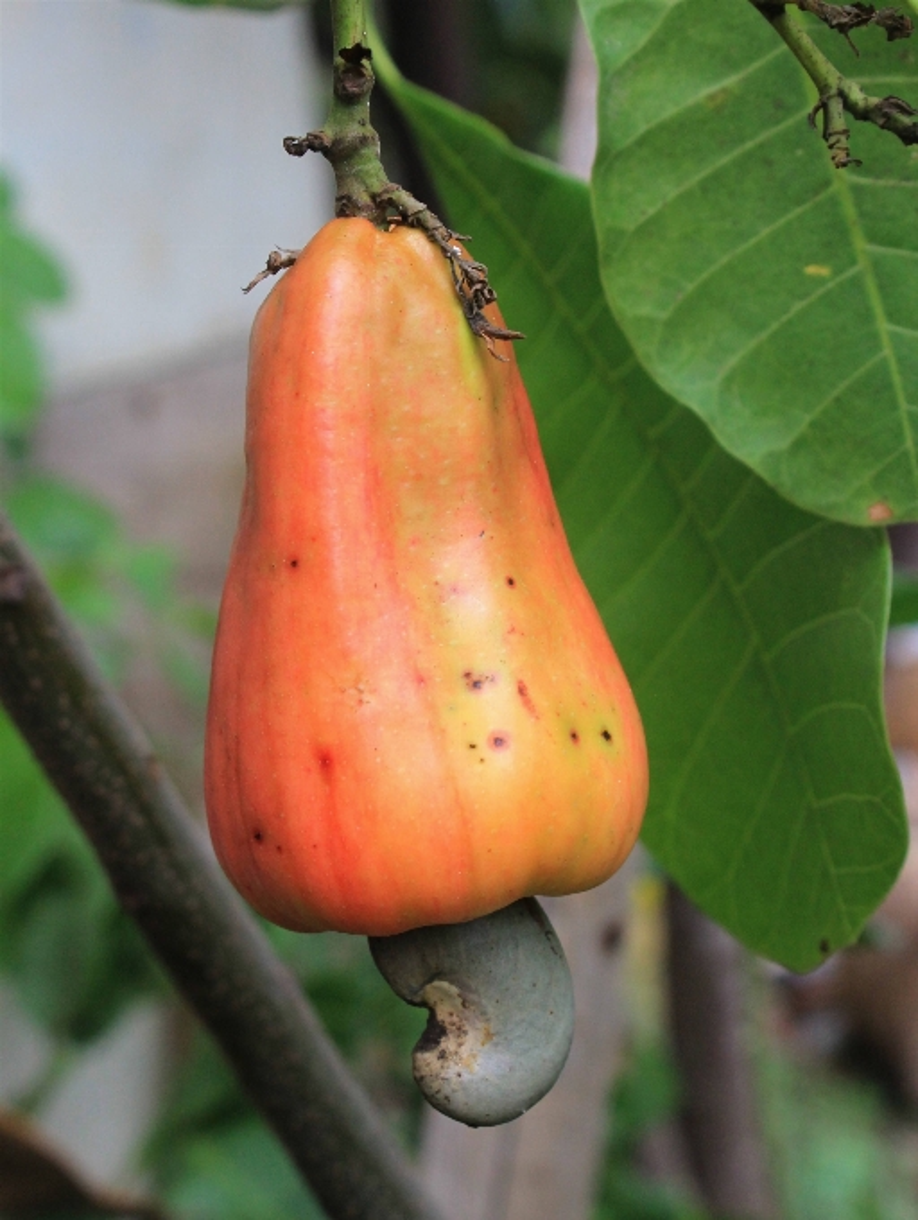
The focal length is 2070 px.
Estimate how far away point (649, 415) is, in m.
0.295
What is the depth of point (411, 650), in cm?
22.6
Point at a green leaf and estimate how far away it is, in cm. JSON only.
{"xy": [698, 585], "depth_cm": 29.3}
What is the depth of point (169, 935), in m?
0.302
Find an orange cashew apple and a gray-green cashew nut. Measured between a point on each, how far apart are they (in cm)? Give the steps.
Orange cashew apple: pixel (404, 618), depth ≈ 22.7 cm
Gray-green cashew nut: pixel (484, 1010), depth ≈ 23.0 cm
Gap in the image plane ≈ 4.5 cm
Depth gap = 23.0 - 22.7 = 0.3 cm
Straight-line distance = sqrt(gap in the image plane^2 + depth gap^2) = sqrt(4.5^2 + 0.3^2) = 4.5 cm
